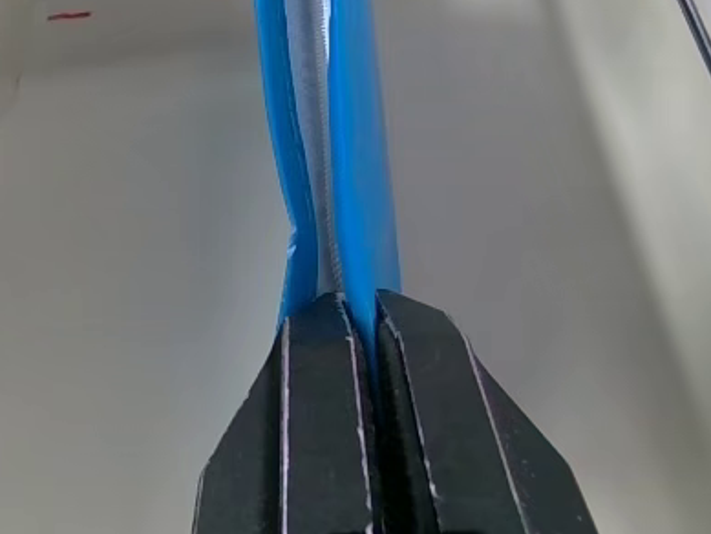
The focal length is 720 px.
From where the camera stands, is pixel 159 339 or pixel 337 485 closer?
pixel 337 485

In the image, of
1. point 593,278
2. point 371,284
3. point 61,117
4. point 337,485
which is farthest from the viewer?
point 61,117

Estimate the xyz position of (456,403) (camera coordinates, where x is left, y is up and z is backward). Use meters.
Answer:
(-0.009, -0.013, -0.068)

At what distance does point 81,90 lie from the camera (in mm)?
220

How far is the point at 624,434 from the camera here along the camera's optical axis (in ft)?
0.506

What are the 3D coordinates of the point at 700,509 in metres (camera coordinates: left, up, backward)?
(-0.068, -0.048, -0.147)

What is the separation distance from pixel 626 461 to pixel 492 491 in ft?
0.335

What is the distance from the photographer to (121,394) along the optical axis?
0.562ft

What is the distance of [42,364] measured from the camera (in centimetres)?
17.7

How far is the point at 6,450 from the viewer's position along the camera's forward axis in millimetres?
167

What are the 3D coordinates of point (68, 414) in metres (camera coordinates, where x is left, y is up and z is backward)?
(0.071, -0.036, -0.170)

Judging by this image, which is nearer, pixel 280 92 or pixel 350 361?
pixel 350 361

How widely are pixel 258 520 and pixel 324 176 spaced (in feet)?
0.162

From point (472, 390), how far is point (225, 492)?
0.025m

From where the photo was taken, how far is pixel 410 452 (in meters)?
0.065

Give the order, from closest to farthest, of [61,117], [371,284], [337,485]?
[337,485]
[371,284]
[61,117]

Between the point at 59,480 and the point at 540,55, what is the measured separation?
0.167m

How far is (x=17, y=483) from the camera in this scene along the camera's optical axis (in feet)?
0.536

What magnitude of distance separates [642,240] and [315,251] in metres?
0.111

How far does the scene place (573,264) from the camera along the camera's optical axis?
17.3 cm

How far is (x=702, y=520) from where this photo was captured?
0.146 m

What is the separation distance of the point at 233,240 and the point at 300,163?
0.306 feet

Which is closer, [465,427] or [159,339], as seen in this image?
[465,427]
